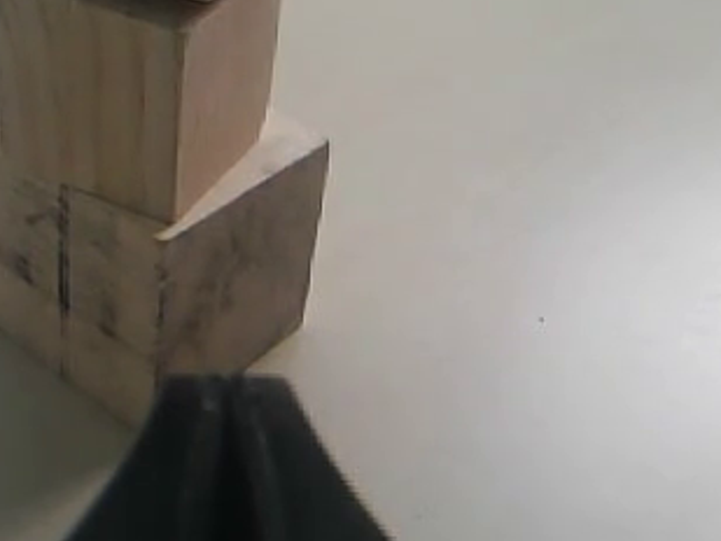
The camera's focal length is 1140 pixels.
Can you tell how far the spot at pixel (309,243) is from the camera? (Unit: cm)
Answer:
Roughly 39.0 cm.
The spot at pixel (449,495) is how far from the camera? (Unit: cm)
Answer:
The spot at pixel (449,495) sits about 36.6 cm away.
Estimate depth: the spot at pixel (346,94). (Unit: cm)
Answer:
About 54.6 cm from the camera.
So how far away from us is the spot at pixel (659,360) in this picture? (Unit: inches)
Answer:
Somewhere near 16.9 in.
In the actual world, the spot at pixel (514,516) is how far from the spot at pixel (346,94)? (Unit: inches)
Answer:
9.7 in or so.
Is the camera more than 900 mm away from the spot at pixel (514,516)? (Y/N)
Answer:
N
